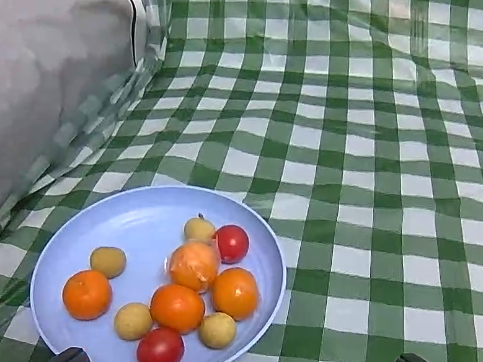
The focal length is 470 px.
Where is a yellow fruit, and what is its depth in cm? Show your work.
Location: (134, 321)
Edge pixels: (127, 303), (138, 339)
Size in pixels = √((138 - 127)² + (339 - 303)²) = 38 px
Actual size ≈ 2.6 cm
Distance = focal length · actual size / size in pixels = 470 · 2.6 / 38 = 32.2 cm
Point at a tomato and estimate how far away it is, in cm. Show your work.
Location: (161, 349)
Edge pixels: (137, 361), (182, 339)
Size in pixels = √((182 - 137)² + (361 - 339)²) = 50 px
Actual size ≈ 3.4 cm
Distance = focal length · actual size / size in pixels = 470 · 3.4 / 50 = 32.0 cm
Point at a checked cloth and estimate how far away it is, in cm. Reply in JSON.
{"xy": [457, 57], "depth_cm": 58.4}
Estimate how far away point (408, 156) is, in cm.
48.0
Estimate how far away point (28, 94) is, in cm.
41.8
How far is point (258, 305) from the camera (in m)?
0.334
